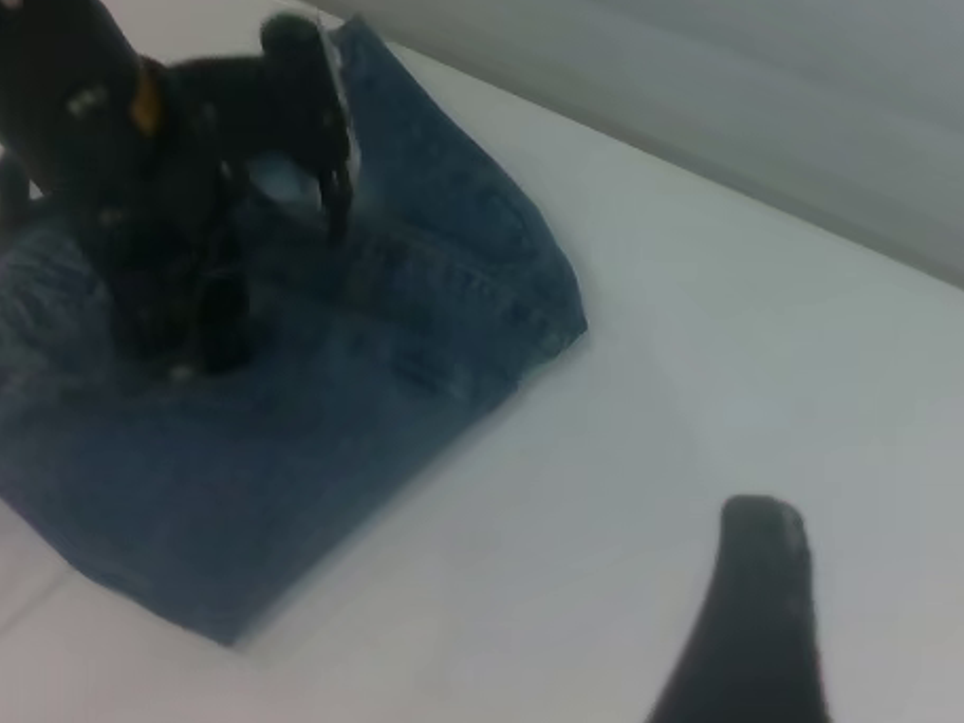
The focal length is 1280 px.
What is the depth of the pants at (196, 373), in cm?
64.9
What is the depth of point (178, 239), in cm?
55.4
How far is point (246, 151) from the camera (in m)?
0.549
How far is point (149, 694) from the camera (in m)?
0.584
